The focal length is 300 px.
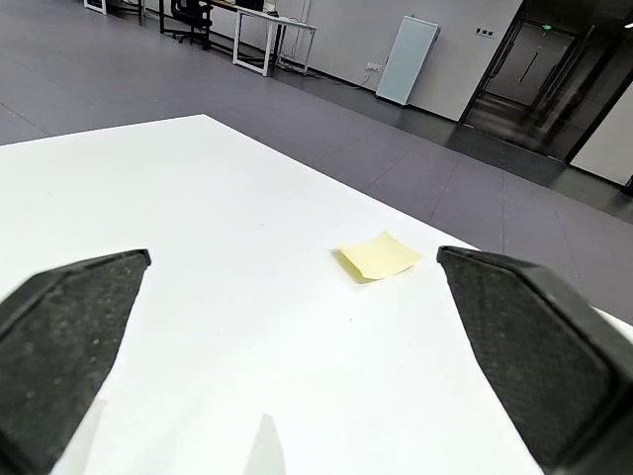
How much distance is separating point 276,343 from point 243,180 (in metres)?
0.250

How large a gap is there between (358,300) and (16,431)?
9.21 inches

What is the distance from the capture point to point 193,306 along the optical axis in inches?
8.51

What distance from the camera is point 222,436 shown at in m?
0.156

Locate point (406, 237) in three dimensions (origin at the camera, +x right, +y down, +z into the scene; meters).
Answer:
(0.121, -0.012, 0.384)

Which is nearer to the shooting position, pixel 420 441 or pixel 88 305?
pixel 88 305

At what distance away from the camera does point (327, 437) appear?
0.554 feet

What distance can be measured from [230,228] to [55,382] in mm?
248

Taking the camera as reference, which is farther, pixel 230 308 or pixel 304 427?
pixel 230 308

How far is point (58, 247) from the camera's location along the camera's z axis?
22.7 centimetres

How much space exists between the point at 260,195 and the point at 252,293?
0.550ft

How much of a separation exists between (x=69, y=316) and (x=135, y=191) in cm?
28.7

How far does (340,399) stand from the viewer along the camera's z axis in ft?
0.619

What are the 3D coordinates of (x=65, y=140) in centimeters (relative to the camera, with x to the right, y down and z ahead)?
(-29.4, -12.8, 35.7)

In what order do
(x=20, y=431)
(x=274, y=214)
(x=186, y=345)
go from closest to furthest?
(x=20, y=431)
(x=186, y=345)
(x=274, y=214)

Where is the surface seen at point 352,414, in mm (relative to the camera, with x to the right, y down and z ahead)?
(25, 102, 183)

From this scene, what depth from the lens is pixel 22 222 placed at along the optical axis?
0.238m

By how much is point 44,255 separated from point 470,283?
274mm

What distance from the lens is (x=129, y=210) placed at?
0.934 ft

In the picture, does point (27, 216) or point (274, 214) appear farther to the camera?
point (274, 214)

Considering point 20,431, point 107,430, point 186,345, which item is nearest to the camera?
point 20,431

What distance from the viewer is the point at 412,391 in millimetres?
207

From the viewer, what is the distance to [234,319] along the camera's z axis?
216mm
